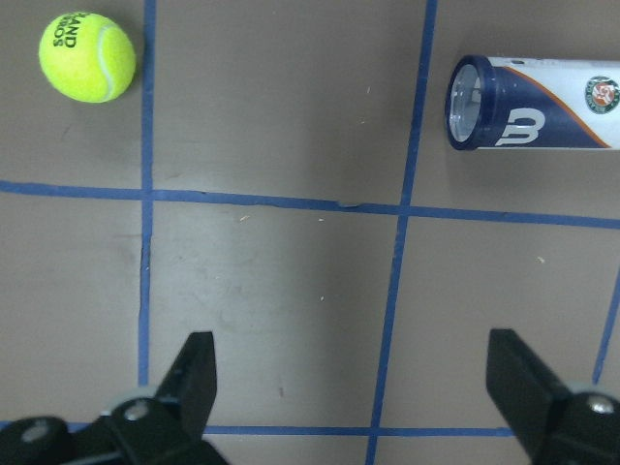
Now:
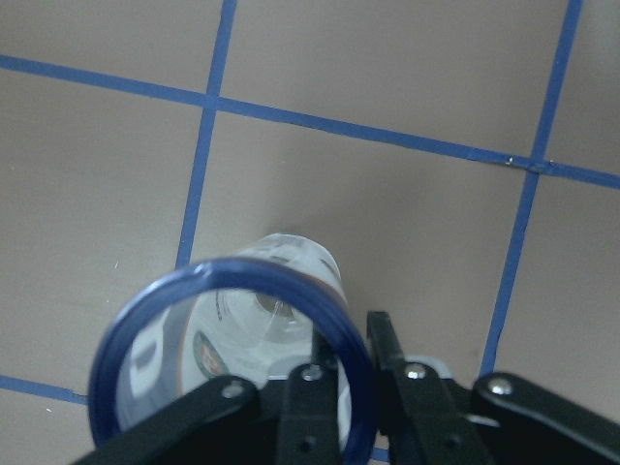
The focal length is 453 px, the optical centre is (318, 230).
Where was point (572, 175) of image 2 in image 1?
out of view
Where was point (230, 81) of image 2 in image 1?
out of view
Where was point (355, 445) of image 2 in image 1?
moved
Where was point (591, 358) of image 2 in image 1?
out of view
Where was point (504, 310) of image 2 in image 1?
out of view
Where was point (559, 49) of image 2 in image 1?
out of view
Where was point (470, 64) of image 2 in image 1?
out of view
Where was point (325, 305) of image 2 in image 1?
moved
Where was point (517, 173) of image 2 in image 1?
out of view
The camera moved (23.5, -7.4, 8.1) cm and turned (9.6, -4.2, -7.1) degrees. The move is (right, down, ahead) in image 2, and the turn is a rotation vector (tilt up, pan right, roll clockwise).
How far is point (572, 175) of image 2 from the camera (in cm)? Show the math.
Same point in image 1: out of view, so can't triangulate
Depth: about 33.5 cm
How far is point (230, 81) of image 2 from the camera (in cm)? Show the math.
Same point in image 1: out of view, so can't triangulate
Depth: about 33.1 cm
